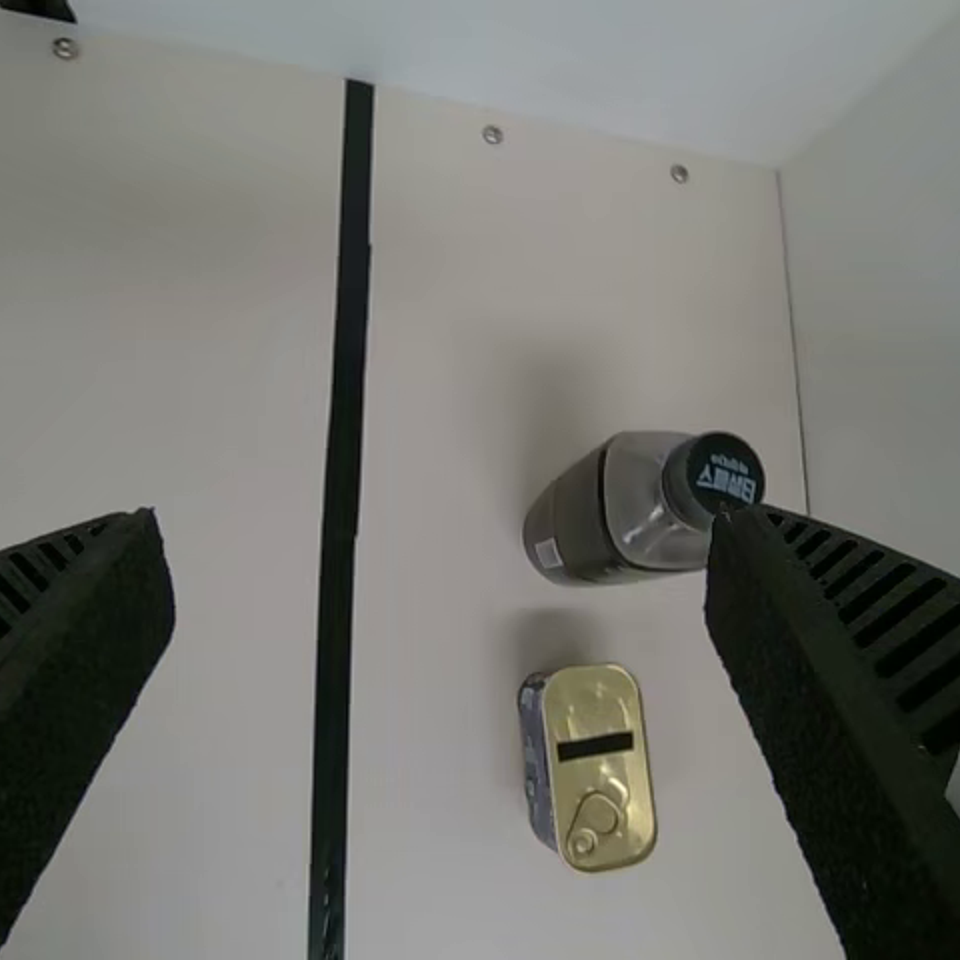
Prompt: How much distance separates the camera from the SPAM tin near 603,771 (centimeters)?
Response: 40.1 centimeters.

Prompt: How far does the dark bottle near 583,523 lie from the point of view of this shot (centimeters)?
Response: 37.4 centimeters.

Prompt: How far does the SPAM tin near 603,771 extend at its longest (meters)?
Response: 0.100 meters.

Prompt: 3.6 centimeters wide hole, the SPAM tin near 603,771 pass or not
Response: No.

